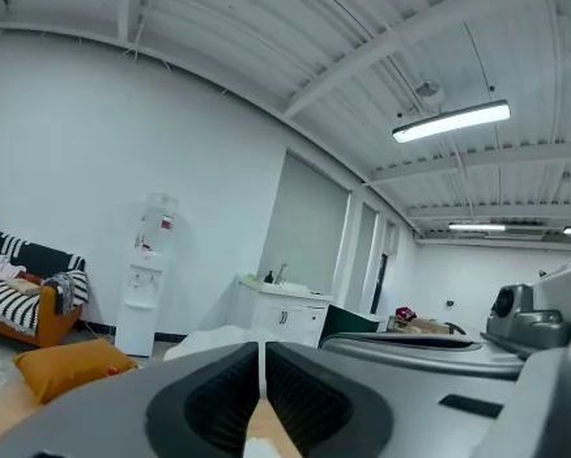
Work out whether the spot at 273,335 or the spot at 391,259 is the more distant one. the spot at 391,259
Estimate how far the spot at 244,219 lies from the spot at 329,262 in the physical scene. A rough figure will do. 1.6 m
Quick one: depth of the spot at 218,343? A rough figure will do. 1.2 m
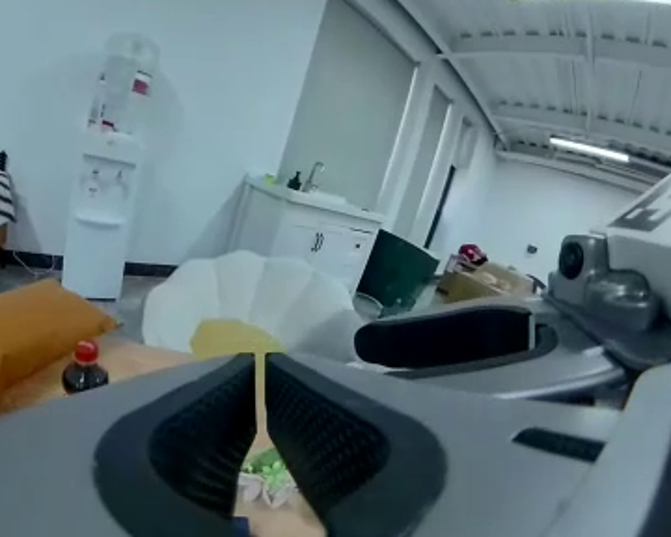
Work out whether the spot at 444,105 or the spot at 95,56 is the more distant one. the spot at 444,105
Estimate how far the spot at 62,153 lies from the spot at 95,56 in the physical scene. A rough figure will do. 0.5 m
Quick one: depth of the spot at 271,267? A rough figure will do. 1.3 m
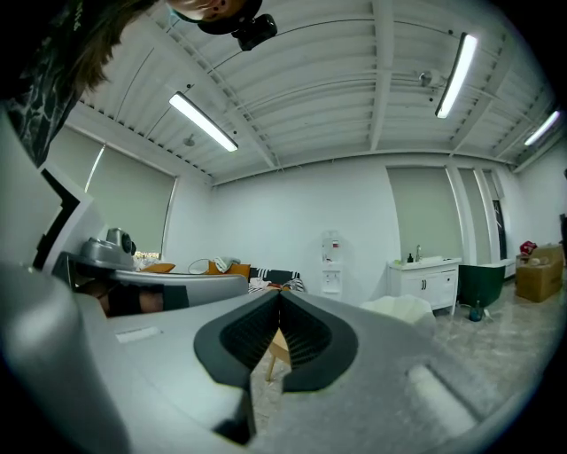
Work out whether the spot at 293,259 or the spot at 259,160 is the more distant one. the spot at 259,160
Estimate how far the spot at 260,166 lies from the spot at 293,259 in the physical scene. A rough figure will do. 2.0 m
Quick one: depth of the spot at 363,252? A rough figure will do. 1.9 m
